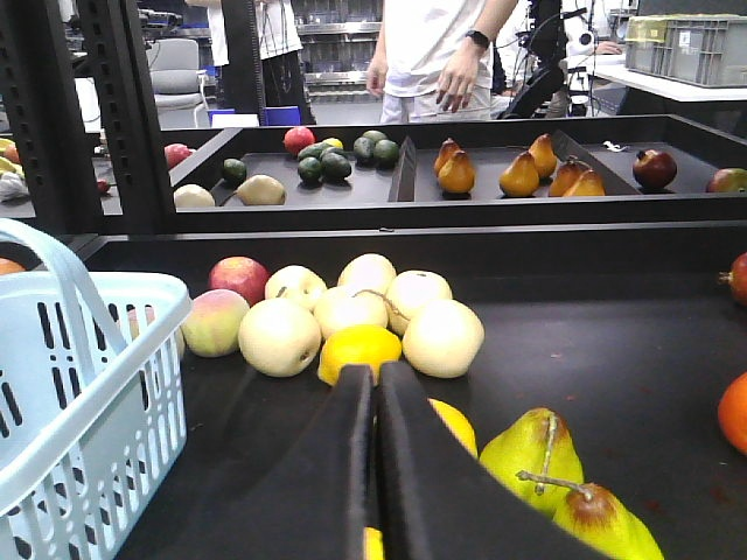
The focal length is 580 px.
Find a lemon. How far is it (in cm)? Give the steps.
Position in the image: (360, 350)
Edges: (321, 356), (402, 352)
Span in pixels = sqrt((402 - 321)^2 + (356 - 352)^2) = 81 px
Real span ≈ 8.3 cm
Depth = focal length * real span / span in pixels = 580 * 8.3 / 81 = 59.4 cm
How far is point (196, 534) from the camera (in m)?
0.439
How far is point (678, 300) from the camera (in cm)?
75.0
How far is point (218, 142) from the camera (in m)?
1.407
